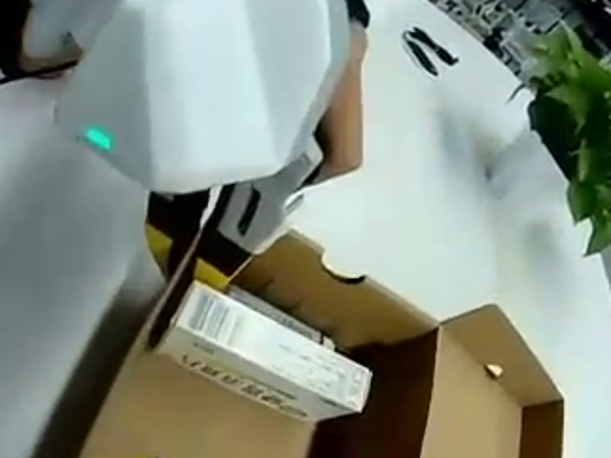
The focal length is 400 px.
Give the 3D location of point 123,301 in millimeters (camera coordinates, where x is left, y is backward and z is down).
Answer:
(117, -236, 45)

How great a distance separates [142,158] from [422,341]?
206mm

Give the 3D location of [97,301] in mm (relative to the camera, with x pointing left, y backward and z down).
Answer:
(132, -226, 44)

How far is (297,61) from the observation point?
10.4cm

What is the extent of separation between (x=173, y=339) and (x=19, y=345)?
0.330 feet

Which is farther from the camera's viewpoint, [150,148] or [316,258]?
[316,258]

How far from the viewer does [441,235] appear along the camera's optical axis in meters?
0.460

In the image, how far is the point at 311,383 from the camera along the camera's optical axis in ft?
0.660

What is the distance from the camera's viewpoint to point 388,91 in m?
0.600

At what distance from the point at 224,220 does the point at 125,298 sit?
10.6cm

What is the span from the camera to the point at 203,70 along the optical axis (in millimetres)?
90

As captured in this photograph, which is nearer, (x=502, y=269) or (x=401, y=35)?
(x=502, y=269)

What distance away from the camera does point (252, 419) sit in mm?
234

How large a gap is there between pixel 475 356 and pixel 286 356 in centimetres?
14.1

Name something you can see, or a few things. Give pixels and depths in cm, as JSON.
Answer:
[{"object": "shoe box", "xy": [466, 394], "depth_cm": 22.9}]

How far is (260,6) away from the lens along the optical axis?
0.093 metres

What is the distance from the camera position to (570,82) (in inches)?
18.19

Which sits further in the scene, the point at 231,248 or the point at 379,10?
the point at 379,10
